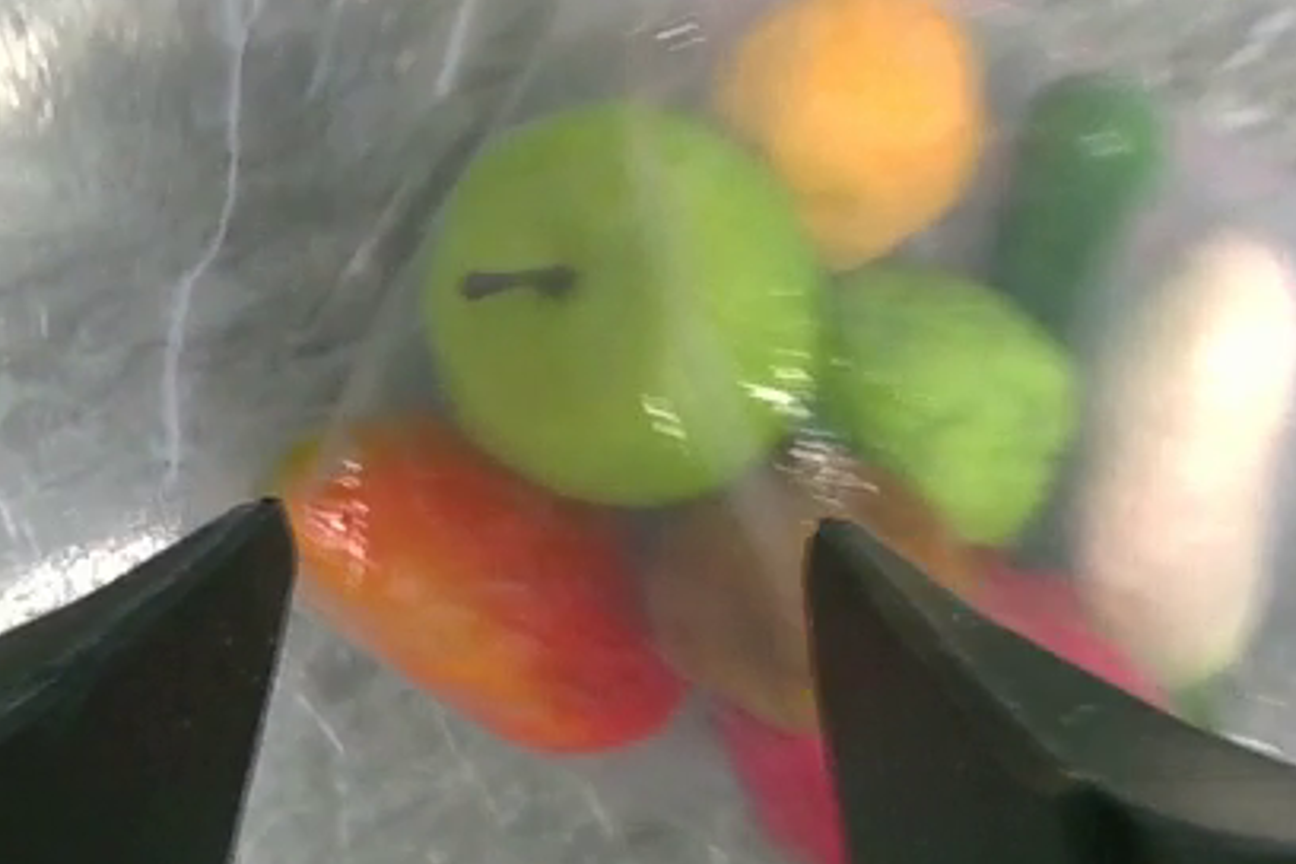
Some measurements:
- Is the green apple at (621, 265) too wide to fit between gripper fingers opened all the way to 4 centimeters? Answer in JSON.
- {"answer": true}
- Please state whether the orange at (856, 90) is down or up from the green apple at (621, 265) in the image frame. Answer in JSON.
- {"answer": "up"}
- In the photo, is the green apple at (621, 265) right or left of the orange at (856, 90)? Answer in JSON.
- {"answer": "left"}
